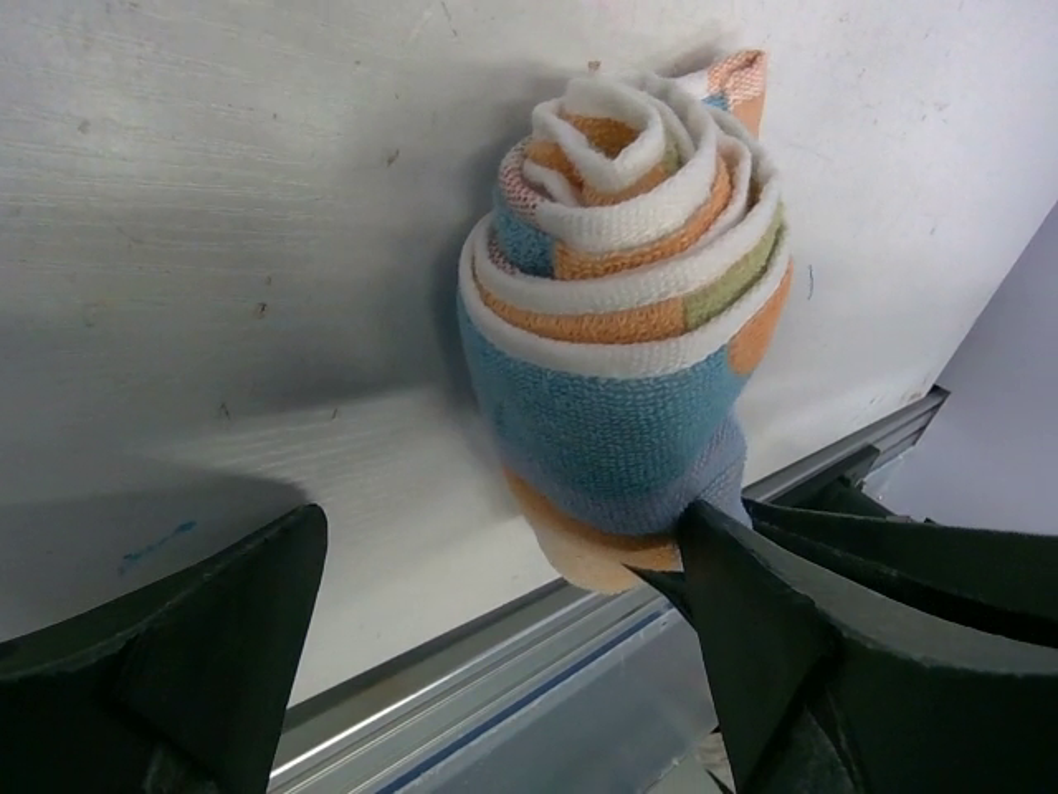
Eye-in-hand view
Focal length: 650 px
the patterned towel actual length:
0.11 meters.
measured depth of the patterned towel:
0.10 meters.
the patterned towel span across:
0.06 meters.
